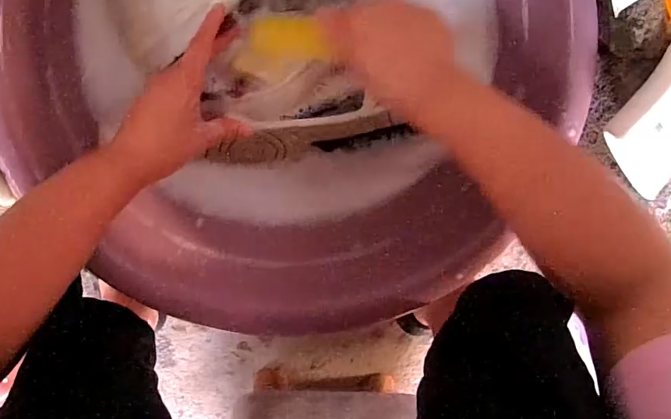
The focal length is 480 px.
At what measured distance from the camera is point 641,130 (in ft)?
0.997

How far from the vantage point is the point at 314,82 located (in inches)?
14.77

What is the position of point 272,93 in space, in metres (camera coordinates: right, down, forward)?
(-0.048, -0.091, 0.365)

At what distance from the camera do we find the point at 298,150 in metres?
0.404

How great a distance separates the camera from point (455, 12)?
389 millimetres

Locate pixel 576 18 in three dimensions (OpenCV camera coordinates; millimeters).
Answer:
(194, -146, 320)

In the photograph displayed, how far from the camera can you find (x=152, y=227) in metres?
0.378

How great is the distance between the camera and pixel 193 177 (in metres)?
0.416

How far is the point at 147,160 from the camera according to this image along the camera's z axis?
304 millimetres

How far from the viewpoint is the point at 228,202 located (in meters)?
0.418

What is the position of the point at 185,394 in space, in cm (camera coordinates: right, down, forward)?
(-20.2, 26.1, 60.9)

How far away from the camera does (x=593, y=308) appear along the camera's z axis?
0.835ft
